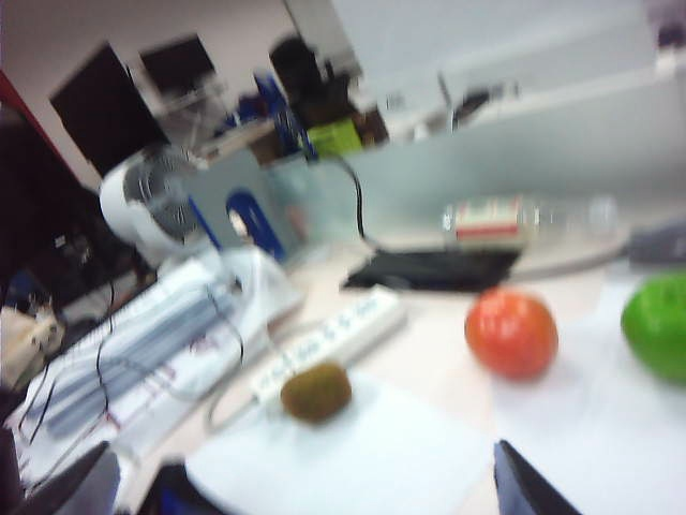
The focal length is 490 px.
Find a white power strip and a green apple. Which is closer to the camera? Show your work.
White power strip: at (377, 313), depth ≈ 56.3 cm
Green apple: at (654, 317), depth ≈ 33.2 cm
Compare the depths: 33.2 < 56.3
Closer: green apple
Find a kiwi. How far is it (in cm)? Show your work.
Pixel: (315, 394)
Edges: (285, 409), (348, 378)
Size in pixels = √((348 − 285)² + (409 − 378)²) = 70 px
Physical size ≈ 7.0 cm
Distance = focal length × physical size ÷ size in pixels = 490 × 7.0 ÷ 70 = 49.0 cm
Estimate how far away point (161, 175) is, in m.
1.017
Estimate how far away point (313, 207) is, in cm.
91.5
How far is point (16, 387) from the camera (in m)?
0.865
